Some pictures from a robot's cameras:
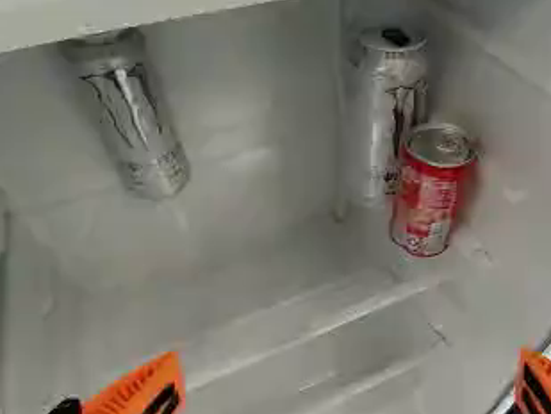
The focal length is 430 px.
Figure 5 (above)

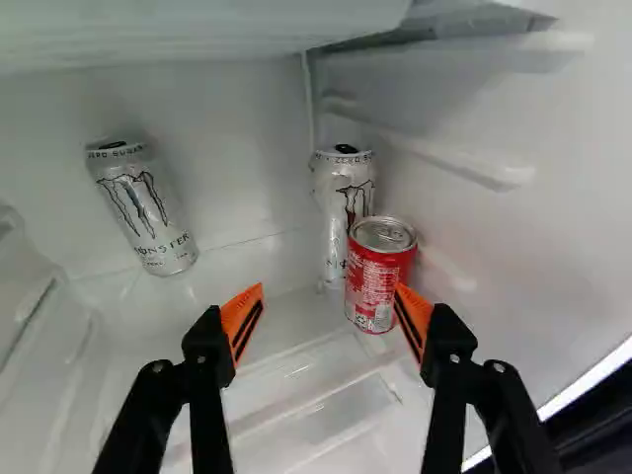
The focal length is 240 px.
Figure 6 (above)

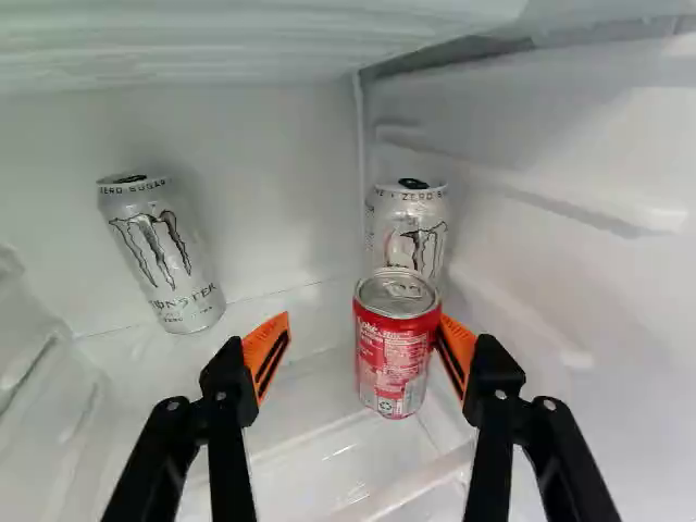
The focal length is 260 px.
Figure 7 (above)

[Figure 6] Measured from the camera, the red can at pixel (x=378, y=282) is 18.5 cm away.
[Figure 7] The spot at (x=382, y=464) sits 32.2 cm from the camera.
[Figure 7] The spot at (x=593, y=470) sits 8.5 cm from the camera.
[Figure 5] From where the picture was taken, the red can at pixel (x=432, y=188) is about 30.6 cm away.
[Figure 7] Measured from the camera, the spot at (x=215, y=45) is 9.7 cm away.
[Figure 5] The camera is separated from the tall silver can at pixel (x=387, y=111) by 33.4 cm.
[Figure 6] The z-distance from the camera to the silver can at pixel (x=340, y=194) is 20.4 cm.
